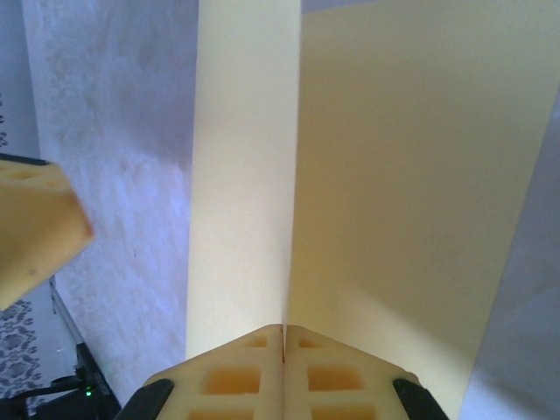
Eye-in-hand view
Q: How far back from the paper at (x=410, y=202) is the spot at pixel (x=116, y=131) along the optical axis in metres? Reply in plain English.
A: 0.165m, approximately.
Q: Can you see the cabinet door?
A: No
